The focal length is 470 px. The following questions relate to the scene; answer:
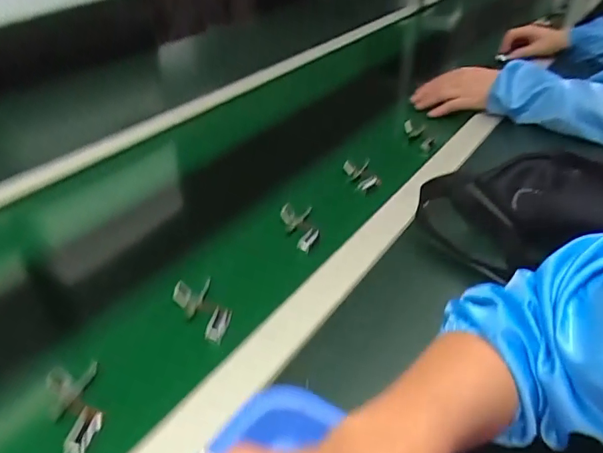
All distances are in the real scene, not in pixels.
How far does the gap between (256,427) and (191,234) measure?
866 millimetres

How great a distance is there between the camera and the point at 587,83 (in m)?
0.69

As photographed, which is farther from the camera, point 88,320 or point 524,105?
point 88,320

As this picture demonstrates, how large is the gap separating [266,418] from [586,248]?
0.24 meters

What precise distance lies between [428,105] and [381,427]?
0.66 metres

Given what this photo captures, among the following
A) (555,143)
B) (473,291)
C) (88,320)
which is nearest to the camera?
(473,291)

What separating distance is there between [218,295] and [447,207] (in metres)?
0.82

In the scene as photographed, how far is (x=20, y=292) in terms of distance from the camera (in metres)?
1.20

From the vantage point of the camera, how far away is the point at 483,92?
2.502 ft

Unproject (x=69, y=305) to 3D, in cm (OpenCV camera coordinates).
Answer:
(-62.1, 21.1, 124.3)

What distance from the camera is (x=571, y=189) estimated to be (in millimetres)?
478

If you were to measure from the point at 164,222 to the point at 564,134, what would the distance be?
0.86 m

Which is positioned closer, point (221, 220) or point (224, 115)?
point (224, 115)

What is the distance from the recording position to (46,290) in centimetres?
120.7

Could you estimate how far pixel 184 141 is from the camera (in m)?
0.93

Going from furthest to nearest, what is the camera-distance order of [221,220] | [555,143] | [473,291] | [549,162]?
1. [221,220]
2. [555,143]
3. [549,162]
4. [473,291]

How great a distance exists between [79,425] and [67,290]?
0.98 meters

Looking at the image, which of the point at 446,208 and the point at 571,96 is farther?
the point at 571,96

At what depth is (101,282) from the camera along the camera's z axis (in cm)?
123.1

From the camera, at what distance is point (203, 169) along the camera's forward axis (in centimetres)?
98.1

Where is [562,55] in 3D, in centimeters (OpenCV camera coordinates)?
(56.1, -36.6, 100.0)

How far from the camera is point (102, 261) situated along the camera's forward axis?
1197 mm

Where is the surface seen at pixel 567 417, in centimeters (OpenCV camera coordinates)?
(15.2, 10.9, 26.6)
